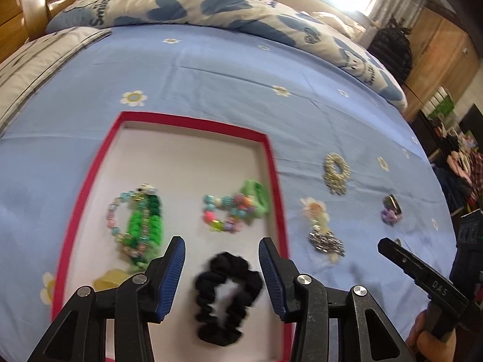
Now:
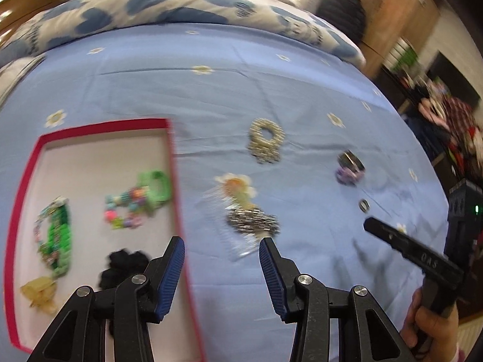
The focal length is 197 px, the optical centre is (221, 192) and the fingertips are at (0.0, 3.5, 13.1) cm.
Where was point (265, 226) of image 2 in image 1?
[336, 248]
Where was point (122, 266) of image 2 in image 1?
[227, 270]
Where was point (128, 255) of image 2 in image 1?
[233, 259]
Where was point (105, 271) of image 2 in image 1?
[204, 272]
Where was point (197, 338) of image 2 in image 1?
[283, 340]
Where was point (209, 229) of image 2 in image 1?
[296, 244]
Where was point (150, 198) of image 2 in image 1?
[258, 208]
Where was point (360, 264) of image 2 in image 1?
[390, 292]
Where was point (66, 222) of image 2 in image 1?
[158, 214]
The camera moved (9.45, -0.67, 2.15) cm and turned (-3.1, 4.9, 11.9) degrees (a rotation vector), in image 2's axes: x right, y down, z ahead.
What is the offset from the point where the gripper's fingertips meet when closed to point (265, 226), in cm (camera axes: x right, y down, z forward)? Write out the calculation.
Match in image 1: (336, 248)
Lens distortion: too large to triangulate
Depth ≈ 21.7 cm
Right of the camera ≈ 5.0 cm
Down from the camera ≈ 3.8 cm
From the fingertips = (right, down, depth) − fingertips = (5.0, 3.8, 21.7) − (0.0, 3.5, 13.1) = (5.0, 0.3, 8.6) cm
Would closing now pinch that exact spot? no
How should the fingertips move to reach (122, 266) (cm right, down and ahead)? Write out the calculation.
Match in image 1: (227, 270)
Lens distortion: too large to triangulate
Depth ≈ 15.3 cm
Right of the camera ≈ -9.0 cm
Down from the camera ≈ 6.7 cm
From the fingertips = (right, down, depth) − fingertips = (-9.0, 6.7, 15.3) − (0.0, 3.5, 13.1) = (-9.0, 3.2, 2.2) cm
Would closing now pinch that exact spot? no
